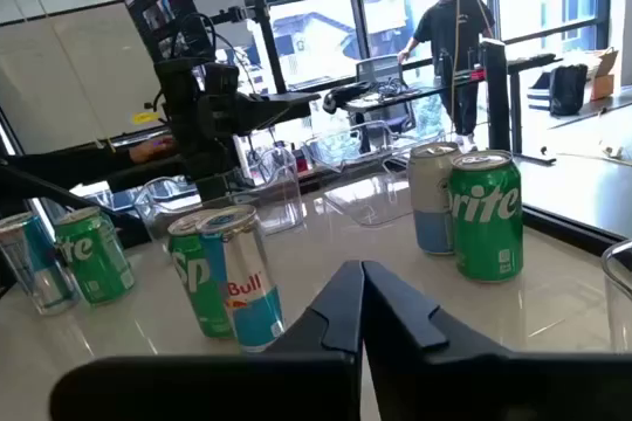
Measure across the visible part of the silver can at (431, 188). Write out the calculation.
Physical span ≈ 12.9 cm
Opposite edges: (427, 252), (435, 142)
Span in pixels = √((435 - 427)² + (252 - 142)²) = 110 px
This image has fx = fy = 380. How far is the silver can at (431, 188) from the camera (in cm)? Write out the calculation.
Distance = focal length × physical span / span in pixels = 380 × 12.9 / 110 = 44.6 cm
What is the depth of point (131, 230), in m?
0.699
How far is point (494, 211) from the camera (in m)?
0.354
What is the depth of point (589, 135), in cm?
371.8
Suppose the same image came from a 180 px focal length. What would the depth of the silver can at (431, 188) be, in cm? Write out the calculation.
Distance = focal length × physical span / span in pixels = 180 × 12.9 / 110 = 21.1 cm
